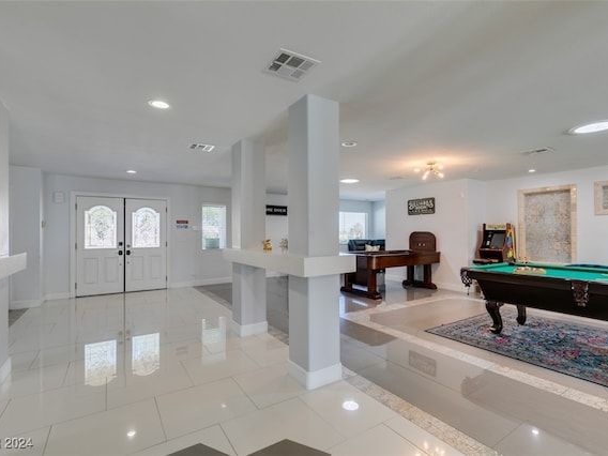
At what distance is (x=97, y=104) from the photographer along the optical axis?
2.88 metres

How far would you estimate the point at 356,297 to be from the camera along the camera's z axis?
6298mm

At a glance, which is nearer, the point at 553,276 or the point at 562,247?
the point at 553,276

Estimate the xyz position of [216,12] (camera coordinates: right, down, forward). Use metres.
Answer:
(-0.47, -1.17, 1.65)

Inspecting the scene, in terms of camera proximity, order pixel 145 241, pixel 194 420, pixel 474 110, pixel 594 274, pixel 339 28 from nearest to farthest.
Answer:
pixel 339 28 < pixel 194 420 < pixel 474 110 < pixel 594 274 < pixel 145 241

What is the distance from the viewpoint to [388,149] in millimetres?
4344

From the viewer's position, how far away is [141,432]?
81.9 inches

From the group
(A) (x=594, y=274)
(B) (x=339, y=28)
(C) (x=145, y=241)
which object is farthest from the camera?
(C) (x=145, y=241)

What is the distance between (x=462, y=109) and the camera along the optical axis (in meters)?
2.90

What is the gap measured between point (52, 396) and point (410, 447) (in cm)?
284

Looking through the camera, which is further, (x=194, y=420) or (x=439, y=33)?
(x=194, y=420)

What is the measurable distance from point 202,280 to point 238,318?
13.8 ft

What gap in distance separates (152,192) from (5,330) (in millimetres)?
4815

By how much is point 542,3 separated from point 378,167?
3.98 m

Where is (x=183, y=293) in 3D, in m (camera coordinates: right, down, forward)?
(-2.71, 1.49, 6.91)

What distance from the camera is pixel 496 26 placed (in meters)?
1.72

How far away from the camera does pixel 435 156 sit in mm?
4772

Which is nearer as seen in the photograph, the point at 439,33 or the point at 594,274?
the point at 439,33

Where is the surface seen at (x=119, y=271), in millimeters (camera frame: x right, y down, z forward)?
(-4147, 979, 6936)

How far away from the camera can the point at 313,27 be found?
5.78 ft

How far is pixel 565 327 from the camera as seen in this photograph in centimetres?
410

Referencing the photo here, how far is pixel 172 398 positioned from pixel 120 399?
42cm

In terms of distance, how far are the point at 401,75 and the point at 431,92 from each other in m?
0.45
